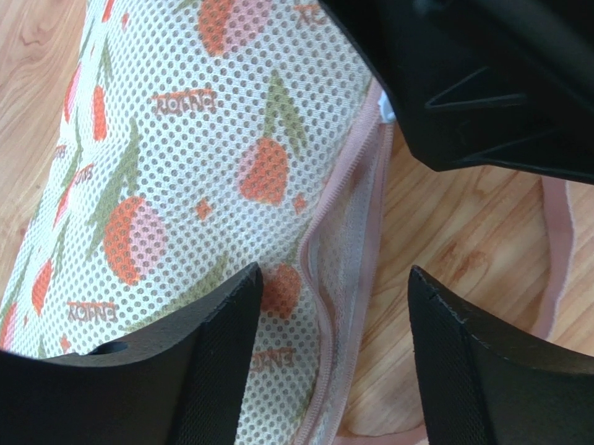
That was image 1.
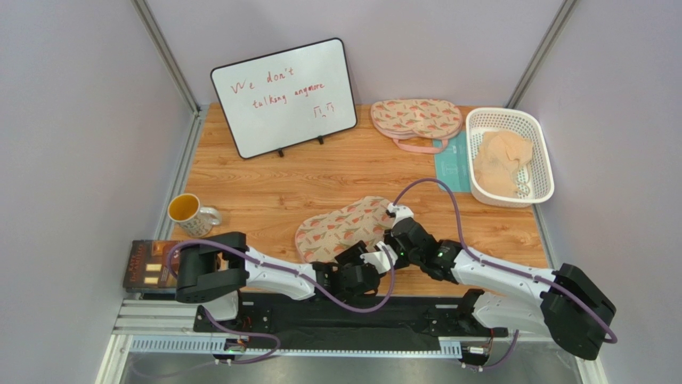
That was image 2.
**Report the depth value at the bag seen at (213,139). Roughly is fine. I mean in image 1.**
14 centimeters

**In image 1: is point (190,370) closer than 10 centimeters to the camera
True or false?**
true

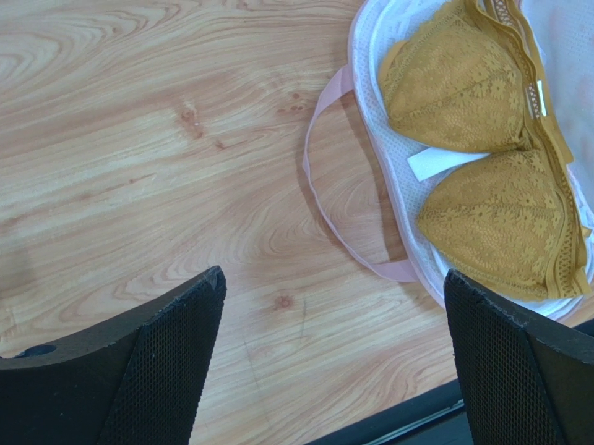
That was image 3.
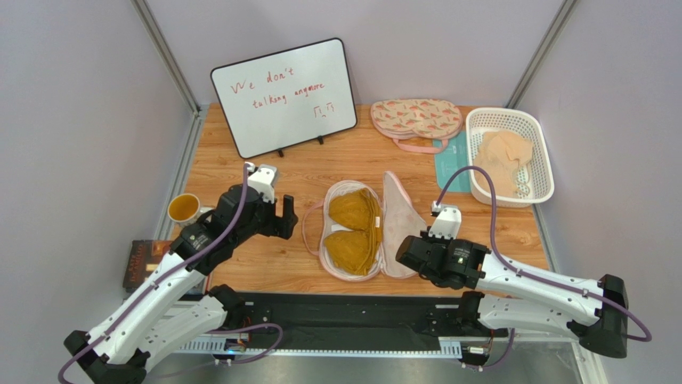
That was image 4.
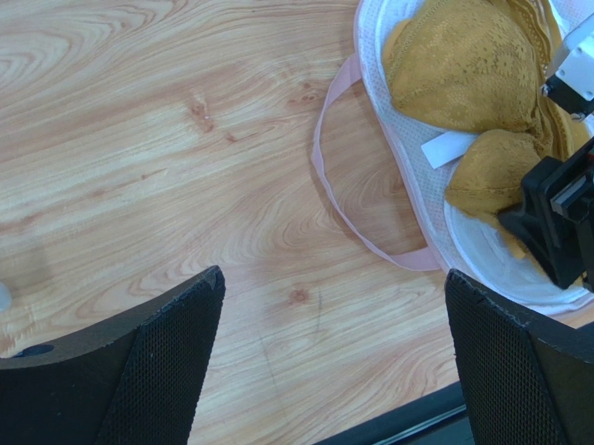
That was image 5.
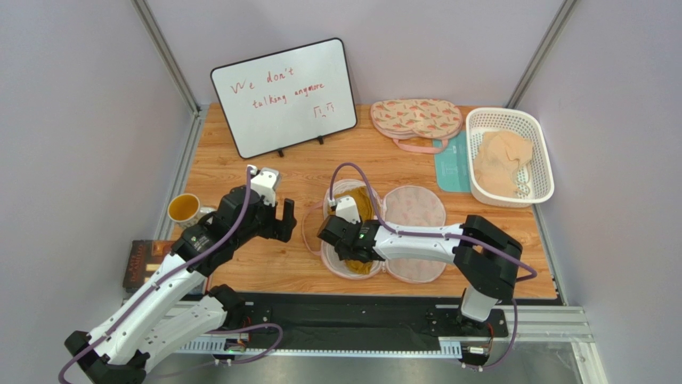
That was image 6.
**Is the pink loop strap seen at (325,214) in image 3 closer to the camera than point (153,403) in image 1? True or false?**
false

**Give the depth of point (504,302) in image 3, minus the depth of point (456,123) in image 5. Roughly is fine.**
-21 centimeters

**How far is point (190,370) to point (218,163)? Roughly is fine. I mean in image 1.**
8 centimeters

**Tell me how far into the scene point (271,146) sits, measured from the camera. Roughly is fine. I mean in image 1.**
14 centimeters

